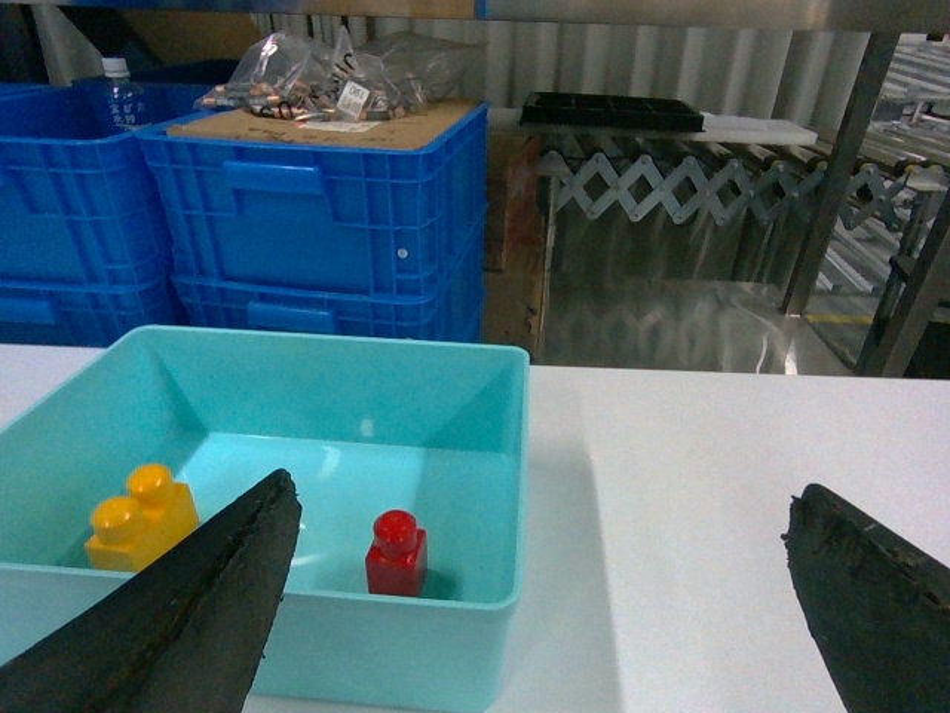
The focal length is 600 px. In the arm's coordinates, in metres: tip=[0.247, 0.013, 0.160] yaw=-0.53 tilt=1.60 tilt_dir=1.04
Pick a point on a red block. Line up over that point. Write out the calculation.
Red block: at (398, 551)
Spot straight below the gripper: below the image
Error right in the image ≈ -0.057 m
Error up in the image ≈ 0.175 m
Image right, in the arm's axes = (cos(yaw), sin(yaw)) = (cos(-0.53), sin(-0.53)) = (0.863, -0.506)
Image up, in the arm's axes = (-sin(yaw), cos(yaw)) = (0.506, 0.863)
Move = error right × image right + error up × image up = -0.057 × (0.863, -0.506) + 0.175 × (0.506, 0.863) = (0.039, 0.180) m
New position = tip + move = (0.247, 0.013) + (0.039, 0.180) = (0.286, 0.193) m
Length of the move = √(0.039² + 0.180²) = 0.184 m
Lined up to begin with (within 0.02 m)? 0.184 ≥ 0.02, so no
